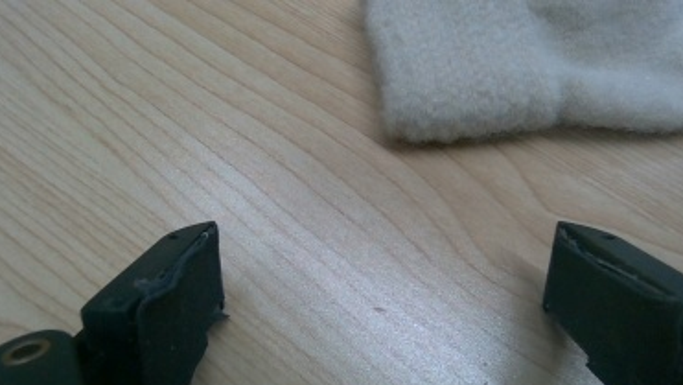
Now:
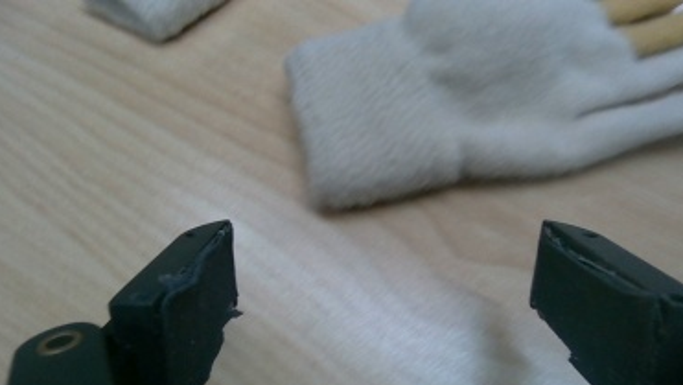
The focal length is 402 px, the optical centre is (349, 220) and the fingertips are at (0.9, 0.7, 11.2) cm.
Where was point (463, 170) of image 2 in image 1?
[561, 113]
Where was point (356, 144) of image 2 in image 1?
[443, 70]
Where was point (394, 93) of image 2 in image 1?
[490, 18]
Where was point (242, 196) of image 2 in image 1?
[302, 119]
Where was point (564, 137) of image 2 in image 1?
[679, 90]
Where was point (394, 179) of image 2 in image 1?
[485, 114]
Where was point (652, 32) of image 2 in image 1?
out of view
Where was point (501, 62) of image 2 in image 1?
[612, 0]
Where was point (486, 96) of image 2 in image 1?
[593, 35]
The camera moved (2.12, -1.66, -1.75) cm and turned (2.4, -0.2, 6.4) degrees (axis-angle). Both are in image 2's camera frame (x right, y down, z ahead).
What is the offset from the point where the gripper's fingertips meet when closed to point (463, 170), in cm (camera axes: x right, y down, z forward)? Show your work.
Same point in image 1: (561, 113)
Lens distortion: small
Without the rotation = (561, 113) rotated by (-2.4, 0.2, -6.4) degrees = (548, 108)
Parallax in x = 548 - 463 = 85 px
Pixels from centre = 548 - 349 = 199 px
Depth = (focal length * move right - pixels from centre * move ahead) / parallax = (402 * 2.12 - 199 * (-1.75)) / 85 = (852.24 - (-348.25)) / 85 = 1200.49 / 85 = 14.1 cm
Right of the camera = (x - centre x) * depth / focal length = (463 - 349) * 14.1 / 402 = 4.0 cm
Down from the camera = (y - centre y) * depth / focal length = (170 - 220) * 14.1 / 402 = -1.8 cm
From the fingertips = (right, down, depth) - fingertips = (4.0, -1.8, 14.1) - (0.9, 0.7, 11.2) = (3.1, -2.5, 2.9) cm
If I closed now, would that point be between the fingertips? no
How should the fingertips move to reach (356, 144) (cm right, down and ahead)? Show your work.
Same point in image 1: (443, 70)
Lens distortion: small
Without the rotation = (443, 70) rotated by (-2.4, 0.2, -6.4) degrees = (427, 79)
Parallax in x = 427 - 356 = 71 px
Pixels from centre = 427 - 349 = 78 px
Depth = (focal length * move right - pixels from centre * move ahead) / parallax = (402 * 2.12 - 78 * (-1.75)) / 71 = (852.24 - (-136.5)) / 71 = 988.74 / 71 = 13.9 cm
Right of the camera = (x - centre x) * depth / focal length = (356 - 349) * 13.9 / 402 = 0.2 cm
Down from the camera = (y - centre y) * depth / focal length = (144 - 220) * 13.9 / 402 = -2.6 cm
From the fingertips = (right, down, depth) - fingertips = (0.2, -2.6, 13.9) - (0.9, 0.7, 11.2) = (-0.7, -3.3, 2.7) cm
If I closed now, would that point be between the fingertips? no
